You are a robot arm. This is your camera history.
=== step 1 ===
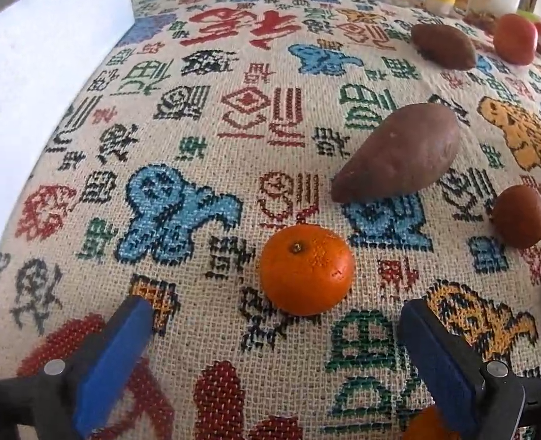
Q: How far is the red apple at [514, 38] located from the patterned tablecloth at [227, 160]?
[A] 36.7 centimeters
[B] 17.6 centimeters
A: [A]
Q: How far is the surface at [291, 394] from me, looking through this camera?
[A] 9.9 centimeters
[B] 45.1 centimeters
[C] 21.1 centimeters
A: [A]
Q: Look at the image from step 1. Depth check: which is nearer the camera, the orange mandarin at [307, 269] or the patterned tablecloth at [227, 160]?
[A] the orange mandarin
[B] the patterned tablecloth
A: [A]
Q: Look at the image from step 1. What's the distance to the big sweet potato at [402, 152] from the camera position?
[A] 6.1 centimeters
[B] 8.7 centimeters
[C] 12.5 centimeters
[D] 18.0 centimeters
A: [C]
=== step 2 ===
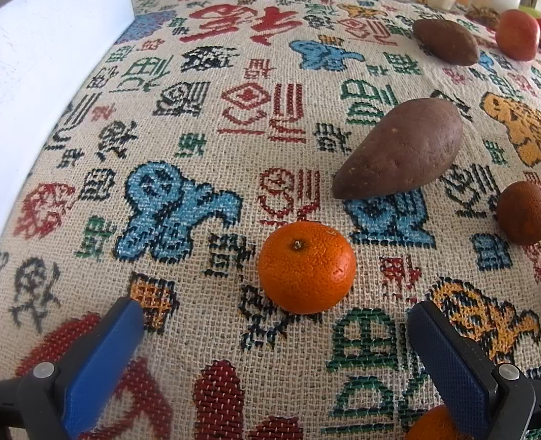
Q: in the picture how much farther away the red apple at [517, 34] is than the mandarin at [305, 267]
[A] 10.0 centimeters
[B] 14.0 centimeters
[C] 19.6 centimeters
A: [B]
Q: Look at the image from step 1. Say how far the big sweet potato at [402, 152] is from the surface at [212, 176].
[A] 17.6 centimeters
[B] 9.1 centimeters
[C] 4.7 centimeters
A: [B]
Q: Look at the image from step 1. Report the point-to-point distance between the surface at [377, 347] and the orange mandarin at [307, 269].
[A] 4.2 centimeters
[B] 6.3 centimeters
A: [A]
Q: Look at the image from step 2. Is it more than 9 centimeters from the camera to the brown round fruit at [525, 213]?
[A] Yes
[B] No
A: [A]
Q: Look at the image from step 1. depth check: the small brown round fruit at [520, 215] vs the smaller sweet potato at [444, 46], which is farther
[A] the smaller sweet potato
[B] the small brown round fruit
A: [A]
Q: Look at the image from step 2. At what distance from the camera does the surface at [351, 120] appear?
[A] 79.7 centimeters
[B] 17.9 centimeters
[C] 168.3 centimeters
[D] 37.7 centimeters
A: [B]
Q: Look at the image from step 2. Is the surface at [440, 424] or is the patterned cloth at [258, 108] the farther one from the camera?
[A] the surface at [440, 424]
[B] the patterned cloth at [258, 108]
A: [B]
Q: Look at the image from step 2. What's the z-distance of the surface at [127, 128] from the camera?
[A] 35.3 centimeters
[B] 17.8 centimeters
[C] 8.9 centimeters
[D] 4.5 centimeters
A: [B]
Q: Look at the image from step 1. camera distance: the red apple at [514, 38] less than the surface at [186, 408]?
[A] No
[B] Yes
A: [A]
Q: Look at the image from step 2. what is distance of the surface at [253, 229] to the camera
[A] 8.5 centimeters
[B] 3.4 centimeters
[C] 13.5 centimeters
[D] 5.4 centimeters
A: [C]
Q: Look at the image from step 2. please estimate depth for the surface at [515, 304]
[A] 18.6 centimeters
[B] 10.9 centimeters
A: [B]
